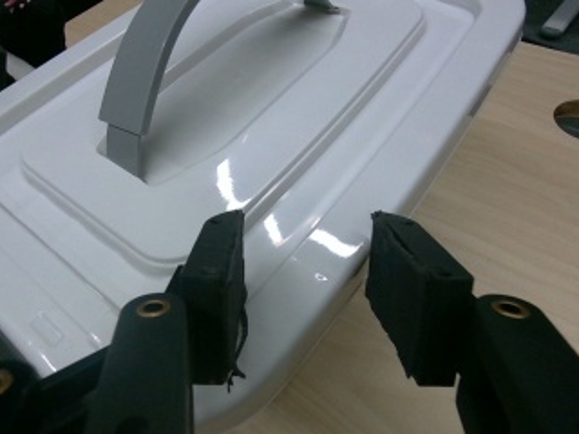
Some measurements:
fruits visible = Nope.
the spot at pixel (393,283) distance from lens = 8.3cm.
